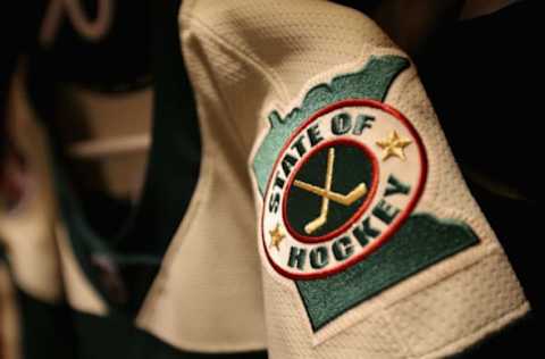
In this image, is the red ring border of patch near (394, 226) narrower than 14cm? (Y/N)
Y

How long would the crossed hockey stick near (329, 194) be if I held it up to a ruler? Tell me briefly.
3.5cm.

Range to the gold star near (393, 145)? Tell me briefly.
Maybe 25.5cm.

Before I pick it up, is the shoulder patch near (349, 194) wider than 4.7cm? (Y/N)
Y

